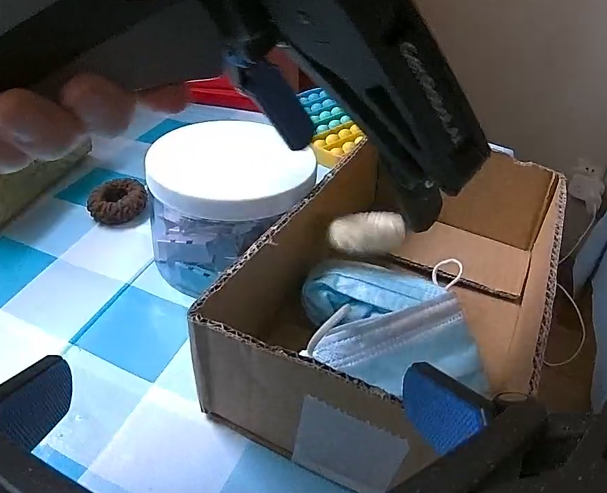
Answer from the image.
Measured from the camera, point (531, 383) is 17.1 centimeters away.
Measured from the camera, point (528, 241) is 35.1 centimeters away.
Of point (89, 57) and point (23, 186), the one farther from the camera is point (23, 186).
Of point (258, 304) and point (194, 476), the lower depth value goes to point (194, 476).
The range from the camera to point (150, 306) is 28.6 centimeters.
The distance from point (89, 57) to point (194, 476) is 17.2 centimeters.
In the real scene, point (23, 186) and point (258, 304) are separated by 21.6 centimeters, point to point.
